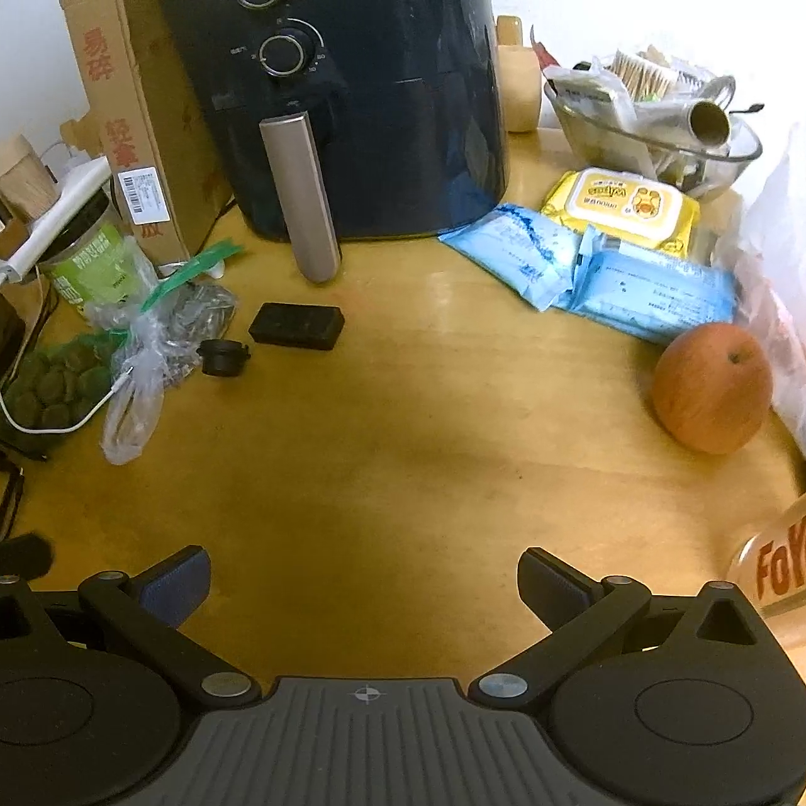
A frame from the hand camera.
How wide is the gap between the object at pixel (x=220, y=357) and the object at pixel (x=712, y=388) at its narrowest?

27.2 centimeters

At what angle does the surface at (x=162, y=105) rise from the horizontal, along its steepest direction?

80 degrees

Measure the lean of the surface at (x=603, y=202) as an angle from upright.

68 degrees

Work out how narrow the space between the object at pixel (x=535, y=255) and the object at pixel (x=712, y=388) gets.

9.5 centimeters

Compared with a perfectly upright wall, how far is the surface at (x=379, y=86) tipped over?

0 degrees

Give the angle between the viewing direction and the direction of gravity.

34 degrees

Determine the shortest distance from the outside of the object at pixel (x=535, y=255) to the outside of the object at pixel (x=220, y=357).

18.2 centimeters

